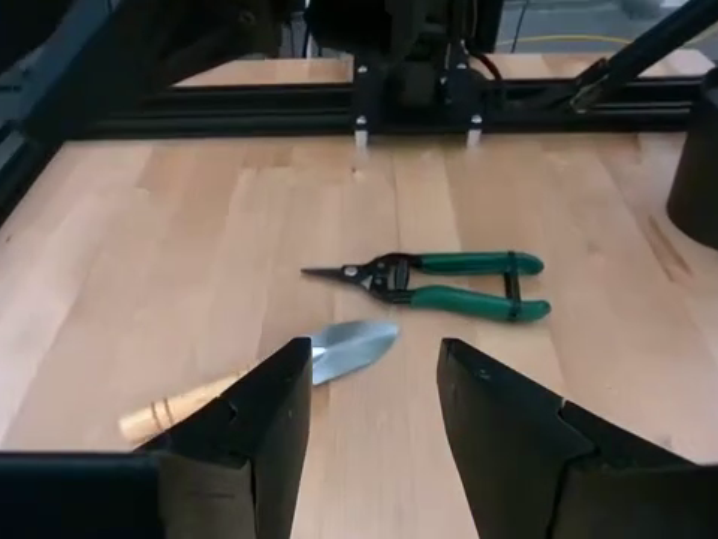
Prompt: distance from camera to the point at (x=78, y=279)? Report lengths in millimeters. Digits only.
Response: 352

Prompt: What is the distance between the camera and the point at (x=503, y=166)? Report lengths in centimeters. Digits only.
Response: 44.8

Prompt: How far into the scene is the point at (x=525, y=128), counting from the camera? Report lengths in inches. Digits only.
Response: 18.9

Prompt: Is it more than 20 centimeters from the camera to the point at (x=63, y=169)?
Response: yes

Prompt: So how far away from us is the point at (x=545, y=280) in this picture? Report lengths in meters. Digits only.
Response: 0.353

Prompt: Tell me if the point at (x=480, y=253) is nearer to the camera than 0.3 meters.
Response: no

